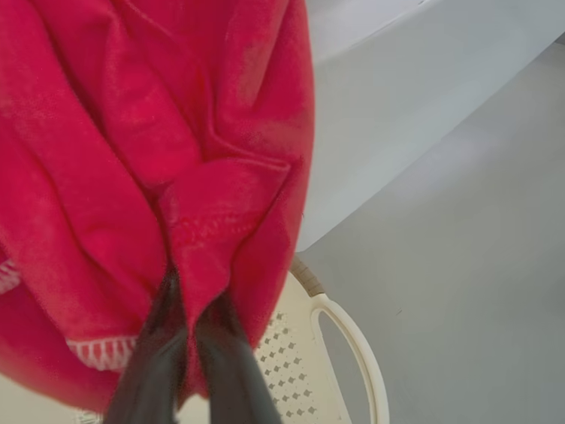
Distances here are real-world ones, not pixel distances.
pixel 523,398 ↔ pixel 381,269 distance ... 0.237 meters.
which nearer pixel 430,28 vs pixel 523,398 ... Pixel 430,28.
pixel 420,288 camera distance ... 0.555 meters.
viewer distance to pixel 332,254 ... 0.520 meters.
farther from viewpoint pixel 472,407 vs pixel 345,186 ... Pixel 472,407.
